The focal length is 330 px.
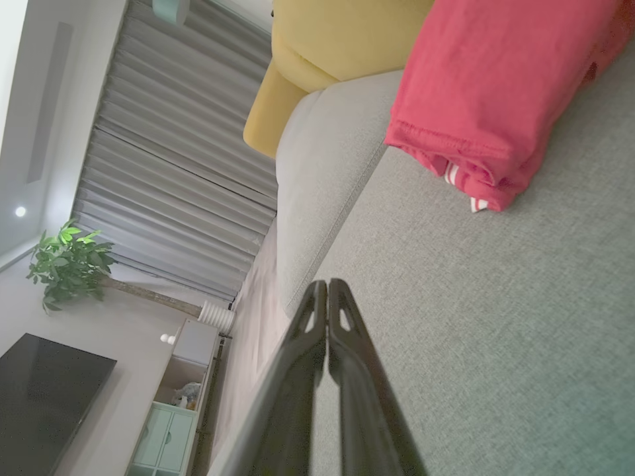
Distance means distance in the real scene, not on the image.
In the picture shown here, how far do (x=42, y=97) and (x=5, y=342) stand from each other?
2.10 meters

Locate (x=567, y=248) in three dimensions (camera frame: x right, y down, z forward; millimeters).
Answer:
(110, 5, 139)

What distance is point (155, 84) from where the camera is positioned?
10.809 ft

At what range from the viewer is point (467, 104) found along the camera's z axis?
0.17 meters

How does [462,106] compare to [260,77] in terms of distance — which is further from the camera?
[260,77]

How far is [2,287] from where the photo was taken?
2.84 metres

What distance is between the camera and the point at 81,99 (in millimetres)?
3227

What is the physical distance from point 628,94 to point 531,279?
0.308 feet

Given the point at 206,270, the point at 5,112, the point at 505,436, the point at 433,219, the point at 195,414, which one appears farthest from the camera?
the point at 206,270

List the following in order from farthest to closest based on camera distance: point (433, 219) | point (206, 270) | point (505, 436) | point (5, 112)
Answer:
point (206, 270) > point (5, 112) > point (433, 219) > point (505, 436)

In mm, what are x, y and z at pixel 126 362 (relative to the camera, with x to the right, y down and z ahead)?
(-1651, 1077, 2741)

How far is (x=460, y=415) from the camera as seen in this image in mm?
148

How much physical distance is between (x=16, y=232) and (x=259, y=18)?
3.17 meters

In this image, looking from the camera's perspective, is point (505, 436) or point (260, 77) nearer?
point (505, 436)

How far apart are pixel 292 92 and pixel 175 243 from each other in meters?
2.30

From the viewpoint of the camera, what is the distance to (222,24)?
317.9cm

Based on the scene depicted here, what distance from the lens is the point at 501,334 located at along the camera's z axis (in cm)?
14.8

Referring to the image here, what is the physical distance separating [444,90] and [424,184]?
0.08 m

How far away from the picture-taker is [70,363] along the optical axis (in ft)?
7.93

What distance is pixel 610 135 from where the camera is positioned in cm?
14.2

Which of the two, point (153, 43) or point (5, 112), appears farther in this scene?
point (153, 43)

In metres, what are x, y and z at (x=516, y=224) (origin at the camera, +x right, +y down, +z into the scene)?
(0.103, -0.007, 0.167)

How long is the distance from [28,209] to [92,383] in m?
2.12
